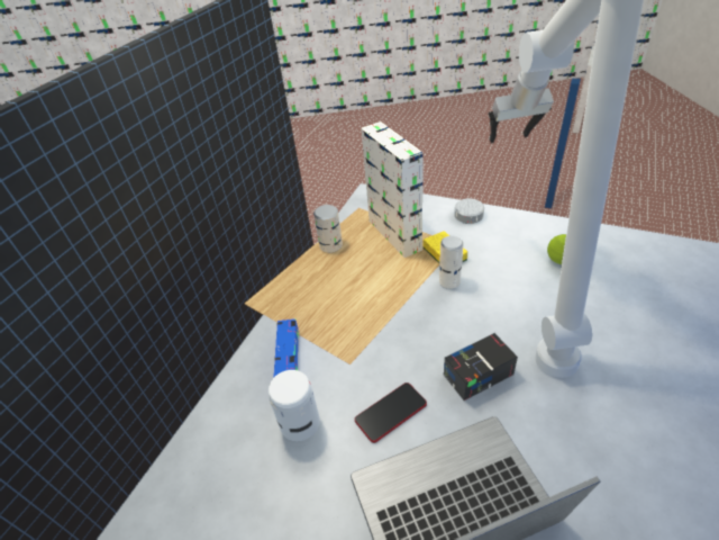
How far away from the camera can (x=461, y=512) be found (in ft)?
2.70

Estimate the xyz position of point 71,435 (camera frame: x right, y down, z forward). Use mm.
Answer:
(-614, 353, 1043)

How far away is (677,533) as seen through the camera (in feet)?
2.58

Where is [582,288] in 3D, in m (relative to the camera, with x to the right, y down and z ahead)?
(0.405, 0.034, 0.889)

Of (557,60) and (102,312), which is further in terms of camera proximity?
(102,312)

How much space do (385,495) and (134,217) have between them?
773 mm

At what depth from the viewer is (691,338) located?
1.06 metres

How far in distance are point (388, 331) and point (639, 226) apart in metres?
1.86

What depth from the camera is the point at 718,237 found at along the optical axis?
2310 mm

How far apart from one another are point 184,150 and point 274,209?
0.46m

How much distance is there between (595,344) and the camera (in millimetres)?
1067

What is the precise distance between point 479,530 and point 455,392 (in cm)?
38.8

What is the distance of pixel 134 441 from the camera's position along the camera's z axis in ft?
4.02

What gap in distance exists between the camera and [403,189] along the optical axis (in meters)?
1.18

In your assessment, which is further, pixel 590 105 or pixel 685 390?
pixel 685 390

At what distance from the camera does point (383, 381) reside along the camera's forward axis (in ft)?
3.42

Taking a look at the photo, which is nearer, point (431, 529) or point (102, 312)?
point (431, 529)
